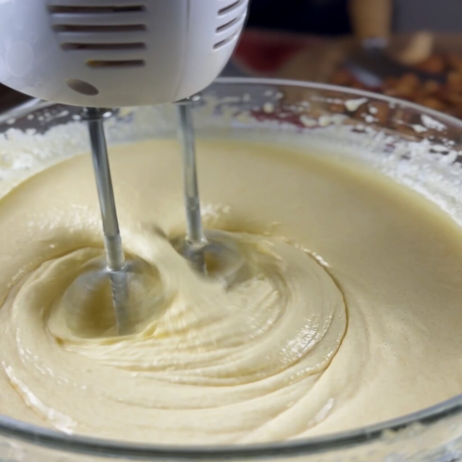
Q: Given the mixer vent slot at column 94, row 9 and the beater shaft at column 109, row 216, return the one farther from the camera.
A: the beater shaft
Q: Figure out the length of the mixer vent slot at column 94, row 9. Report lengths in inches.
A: 1.6in
